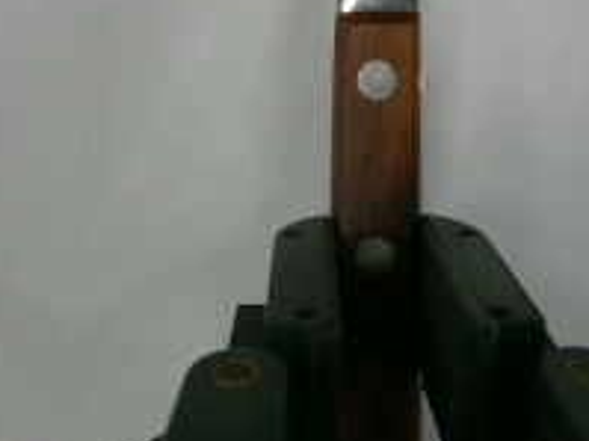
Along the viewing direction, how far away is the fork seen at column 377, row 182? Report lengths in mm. About 88 mm.
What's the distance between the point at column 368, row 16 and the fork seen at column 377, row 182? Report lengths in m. ~0.023 m
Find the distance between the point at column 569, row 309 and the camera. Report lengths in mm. Maybe 115 mm.
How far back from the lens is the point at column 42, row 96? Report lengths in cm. About 11.6 cm.
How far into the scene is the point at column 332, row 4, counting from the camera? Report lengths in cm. About 11.2 cm.
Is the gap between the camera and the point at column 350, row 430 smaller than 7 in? Yes
